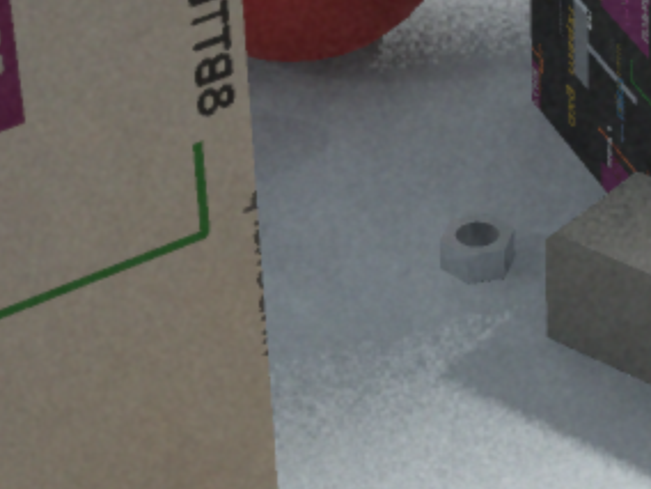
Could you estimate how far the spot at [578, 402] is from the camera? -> approximately 58.5 cm
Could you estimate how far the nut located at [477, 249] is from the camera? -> approximately 61.5 cm
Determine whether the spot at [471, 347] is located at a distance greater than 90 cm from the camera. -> no
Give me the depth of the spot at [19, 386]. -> approximately 49.3 cm
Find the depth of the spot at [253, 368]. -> approximately 51.8 cm
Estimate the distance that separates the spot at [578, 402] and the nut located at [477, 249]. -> approximately 4.4 cm
